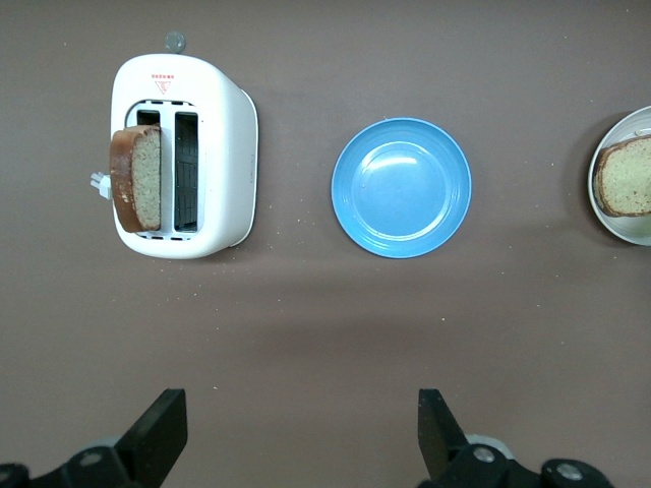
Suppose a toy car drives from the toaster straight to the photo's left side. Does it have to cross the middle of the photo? No
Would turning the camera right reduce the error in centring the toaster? No
